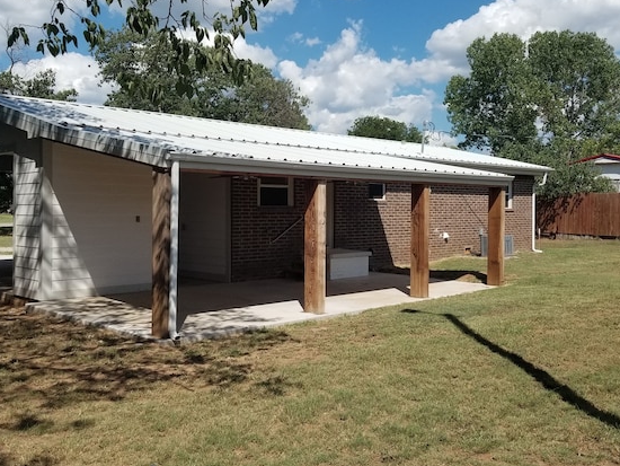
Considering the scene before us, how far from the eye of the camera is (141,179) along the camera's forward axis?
37.4 feet

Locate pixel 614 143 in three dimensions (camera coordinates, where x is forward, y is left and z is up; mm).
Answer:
(47194, -23156, 6765)

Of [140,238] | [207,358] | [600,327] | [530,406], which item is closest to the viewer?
[530,406]

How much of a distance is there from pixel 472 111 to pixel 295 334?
151 feet

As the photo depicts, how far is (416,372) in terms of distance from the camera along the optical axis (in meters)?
6.22

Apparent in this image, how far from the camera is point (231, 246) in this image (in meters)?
13.0

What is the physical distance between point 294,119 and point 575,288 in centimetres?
4076

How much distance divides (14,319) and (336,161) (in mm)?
5318

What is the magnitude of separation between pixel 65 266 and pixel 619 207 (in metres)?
23.1

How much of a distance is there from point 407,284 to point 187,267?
190 inches

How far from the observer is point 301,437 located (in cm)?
463

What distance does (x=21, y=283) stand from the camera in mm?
10552

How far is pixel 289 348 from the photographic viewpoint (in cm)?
737

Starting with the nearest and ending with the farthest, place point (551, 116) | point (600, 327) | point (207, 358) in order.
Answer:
point (207, 358) → point (600, 327) → point (551, 116)

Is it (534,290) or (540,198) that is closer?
(534,290)

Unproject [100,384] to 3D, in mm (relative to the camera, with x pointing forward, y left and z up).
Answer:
(5953, 1973, -1425)

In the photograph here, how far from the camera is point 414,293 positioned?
11.3 m

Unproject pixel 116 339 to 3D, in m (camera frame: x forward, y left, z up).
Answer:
(7.73, 2.37, -1.30)

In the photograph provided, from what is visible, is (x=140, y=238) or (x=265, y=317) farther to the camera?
(x=140, y=238)

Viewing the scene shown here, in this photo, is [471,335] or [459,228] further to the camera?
[459,228]

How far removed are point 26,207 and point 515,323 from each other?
805 centimetres

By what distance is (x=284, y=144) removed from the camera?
41.5 feet

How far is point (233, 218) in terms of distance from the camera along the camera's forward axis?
12901 millimetres
